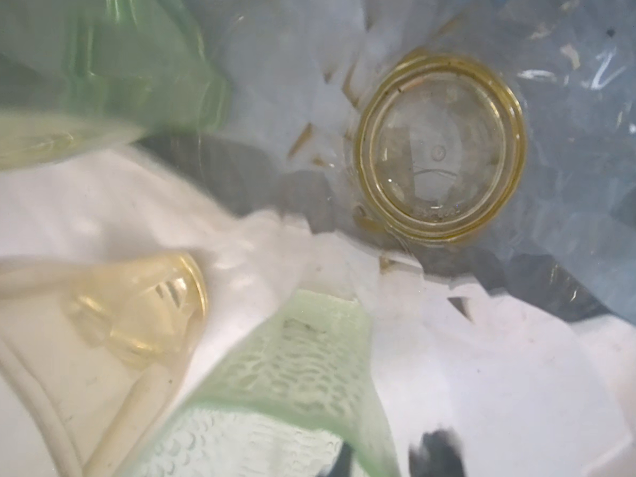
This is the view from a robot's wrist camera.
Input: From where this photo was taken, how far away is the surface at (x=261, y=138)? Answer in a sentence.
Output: The image puts the surface at (x=261, y=138) at a depth of 14.5 centimetres.
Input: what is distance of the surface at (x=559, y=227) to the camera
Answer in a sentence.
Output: The distance between the lens and the surface at (x=559, y=227) is 12.9 centimetres.
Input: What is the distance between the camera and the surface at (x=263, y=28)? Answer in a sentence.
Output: From the viewpoint of this photo, the surface at (x=263, y=28) is 13.6 centimetres away.
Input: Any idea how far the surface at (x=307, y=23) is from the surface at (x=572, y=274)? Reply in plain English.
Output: Straight-line distance, the surface at (x=307, y=23) to the surface at (x=572, y=274): 13.6 centimetres.
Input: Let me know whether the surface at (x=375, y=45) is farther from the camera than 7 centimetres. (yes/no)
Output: yes
